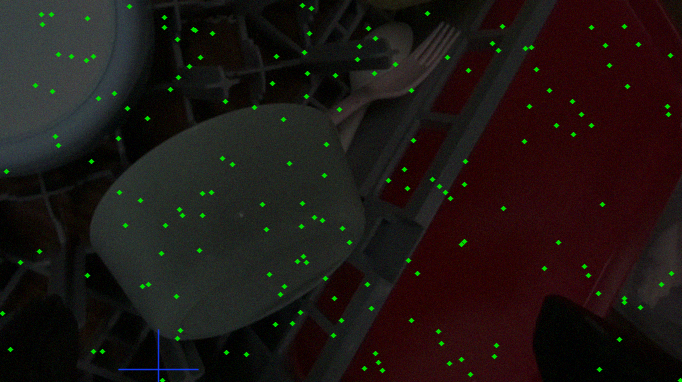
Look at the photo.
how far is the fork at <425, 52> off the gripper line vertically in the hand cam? up by 0.6 cm
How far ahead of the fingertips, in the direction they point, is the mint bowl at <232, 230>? 6.8 cm
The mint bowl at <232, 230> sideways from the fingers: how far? left by 2.5 cm
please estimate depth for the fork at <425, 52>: 25.7 cm
